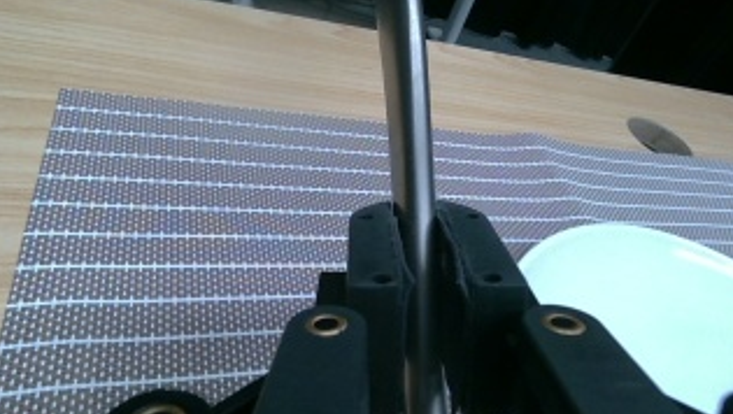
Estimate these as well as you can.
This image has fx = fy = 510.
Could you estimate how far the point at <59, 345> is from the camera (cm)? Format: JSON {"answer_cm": 13.1}
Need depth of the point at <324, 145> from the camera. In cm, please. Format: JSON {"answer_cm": 22.5}
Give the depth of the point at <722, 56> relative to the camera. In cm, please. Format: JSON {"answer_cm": 118.8}
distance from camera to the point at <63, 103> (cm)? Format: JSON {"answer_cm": 19.4}
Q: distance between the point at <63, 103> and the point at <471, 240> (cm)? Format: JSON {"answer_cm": 17.7}
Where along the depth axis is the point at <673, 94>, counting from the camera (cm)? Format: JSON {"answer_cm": 42.5}
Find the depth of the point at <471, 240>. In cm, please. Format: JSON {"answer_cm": 8.9}
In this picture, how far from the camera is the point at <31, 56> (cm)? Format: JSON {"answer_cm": 20.7}
